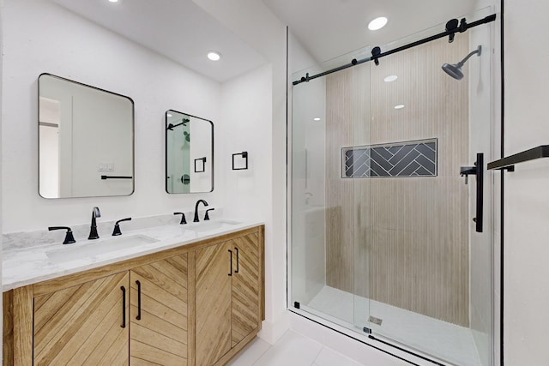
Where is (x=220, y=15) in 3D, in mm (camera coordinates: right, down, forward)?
(-355, -1114, 1430)

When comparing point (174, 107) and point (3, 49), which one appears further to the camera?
point (174, 107)

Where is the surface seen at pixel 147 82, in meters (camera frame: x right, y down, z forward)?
(-1.00, -0.79, 1.70)

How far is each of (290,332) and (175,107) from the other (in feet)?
7.45

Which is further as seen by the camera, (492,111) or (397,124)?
(397,124)

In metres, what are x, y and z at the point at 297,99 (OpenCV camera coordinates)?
(0.23, -0.85, 2.17)

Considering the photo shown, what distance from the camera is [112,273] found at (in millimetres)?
1013

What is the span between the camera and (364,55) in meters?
1.86

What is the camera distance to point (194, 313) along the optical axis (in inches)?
53.0

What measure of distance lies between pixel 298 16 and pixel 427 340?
9.43ft

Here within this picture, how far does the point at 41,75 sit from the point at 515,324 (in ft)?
8.70

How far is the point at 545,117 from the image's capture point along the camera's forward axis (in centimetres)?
65

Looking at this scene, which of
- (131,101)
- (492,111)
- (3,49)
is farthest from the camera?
(131,101)

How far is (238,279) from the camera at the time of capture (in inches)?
65.9

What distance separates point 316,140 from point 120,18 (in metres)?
1.83

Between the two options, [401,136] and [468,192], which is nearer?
[468,192]

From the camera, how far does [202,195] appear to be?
2105mm

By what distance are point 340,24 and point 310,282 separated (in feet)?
8.35

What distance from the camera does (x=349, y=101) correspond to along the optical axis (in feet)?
6.97

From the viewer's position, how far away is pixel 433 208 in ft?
6.34

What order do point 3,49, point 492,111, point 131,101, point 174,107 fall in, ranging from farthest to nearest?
point 174,107, point 131,101, point 492,111, point 3,49

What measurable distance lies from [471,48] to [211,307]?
2599 mm

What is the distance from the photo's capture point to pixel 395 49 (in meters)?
1.70
